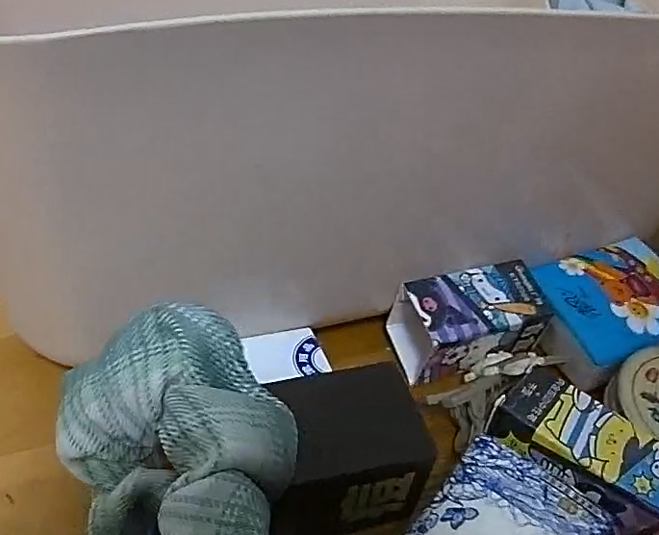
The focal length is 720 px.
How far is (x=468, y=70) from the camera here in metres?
0.173

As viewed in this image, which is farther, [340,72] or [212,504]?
[340,72]

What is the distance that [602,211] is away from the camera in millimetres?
249

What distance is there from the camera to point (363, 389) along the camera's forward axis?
184 millimetres

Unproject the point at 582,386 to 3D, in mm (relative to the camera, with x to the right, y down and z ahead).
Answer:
(87, 38, 232)

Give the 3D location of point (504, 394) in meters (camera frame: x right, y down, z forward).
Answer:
(0.053, 0.036, 0.206)

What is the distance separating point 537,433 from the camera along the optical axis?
190mm

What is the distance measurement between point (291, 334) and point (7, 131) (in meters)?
0.107

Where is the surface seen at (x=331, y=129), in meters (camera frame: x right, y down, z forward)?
(0.001, -0.033, 0.171)

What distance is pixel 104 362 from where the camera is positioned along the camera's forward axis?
0.146 metres

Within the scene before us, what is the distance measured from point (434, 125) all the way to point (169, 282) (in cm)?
8.2

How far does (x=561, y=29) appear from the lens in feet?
0.574

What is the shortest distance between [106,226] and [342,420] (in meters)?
0.076

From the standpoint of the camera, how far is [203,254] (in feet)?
0.609

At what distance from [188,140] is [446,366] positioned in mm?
112

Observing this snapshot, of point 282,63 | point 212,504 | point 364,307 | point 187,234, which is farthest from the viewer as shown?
point 364,307

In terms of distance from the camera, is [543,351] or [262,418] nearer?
[262,418]

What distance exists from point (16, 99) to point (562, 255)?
0.639ft

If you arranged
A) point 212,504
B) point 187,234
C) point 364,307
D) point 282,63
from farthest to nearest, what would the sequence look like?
point 364,307 → point 187,234 → point 282,63 → point 212,504

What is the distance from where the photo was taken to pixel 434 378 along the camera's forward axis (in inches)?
8.95

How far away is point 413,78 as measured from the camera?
0.553ft

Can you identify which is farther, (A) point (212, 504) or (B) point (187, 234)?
(B) point (187, 234)

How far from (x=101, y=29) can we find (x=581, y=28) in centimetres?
12.2
